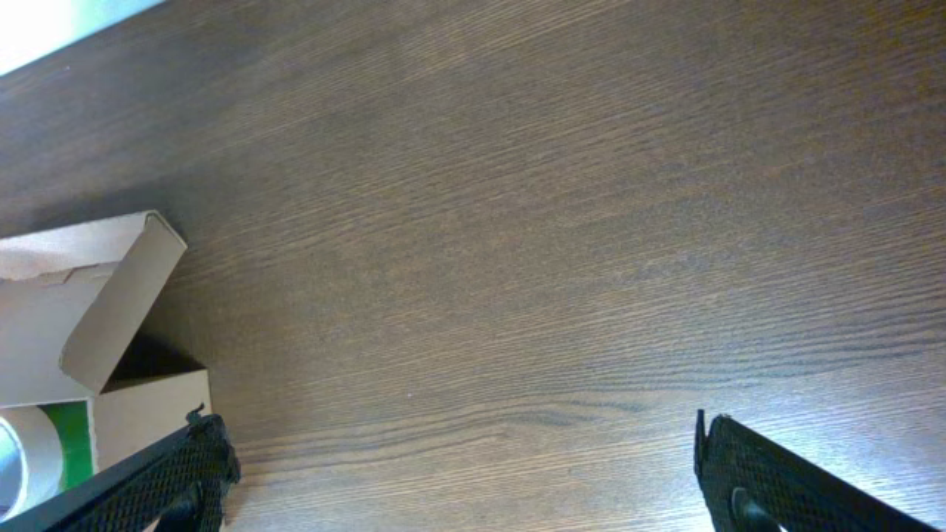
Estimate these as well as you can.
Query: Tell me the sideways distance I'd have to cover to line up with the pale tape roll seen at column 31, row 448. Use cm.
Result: 31.8 left
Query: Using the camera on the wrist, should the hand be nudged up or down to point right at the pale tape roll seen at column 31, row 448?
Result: down
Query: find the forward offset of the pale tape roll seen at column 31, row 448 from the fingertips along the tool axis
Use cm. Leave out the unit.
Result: 18.4
